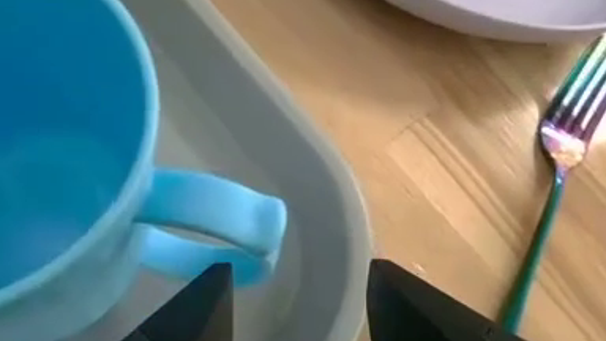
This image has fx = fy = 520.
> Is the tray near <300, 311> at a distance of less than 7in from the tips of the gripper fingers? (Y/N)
Y
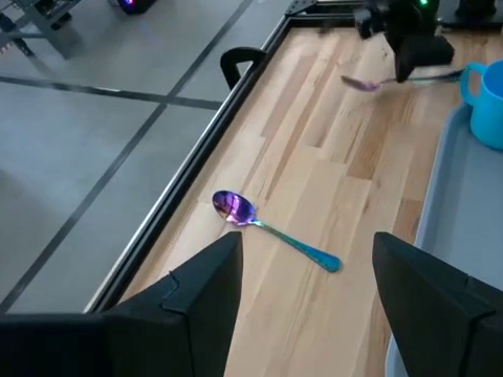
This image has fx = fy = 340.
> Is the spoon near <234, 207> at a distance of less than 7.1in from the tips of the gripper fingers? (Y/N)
N
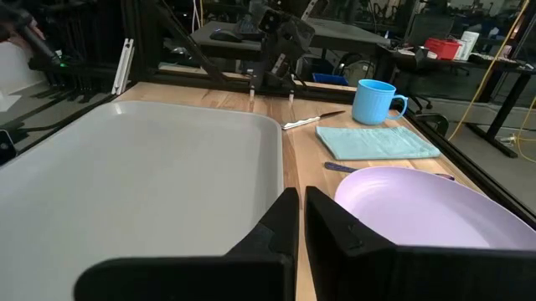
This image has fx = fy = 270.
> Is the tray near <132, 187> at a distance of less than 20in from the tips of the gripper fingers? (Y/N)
Y
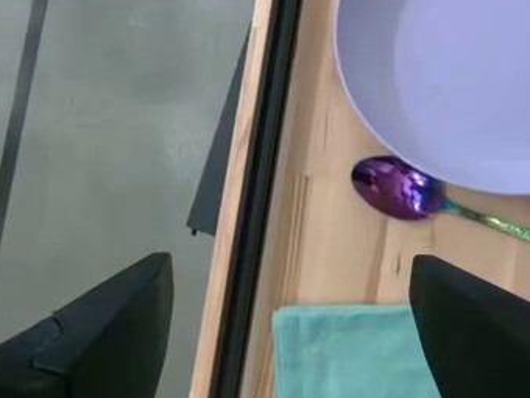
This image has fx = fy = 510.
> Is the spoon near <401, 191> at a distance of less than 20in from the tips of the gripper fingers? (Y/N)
Y
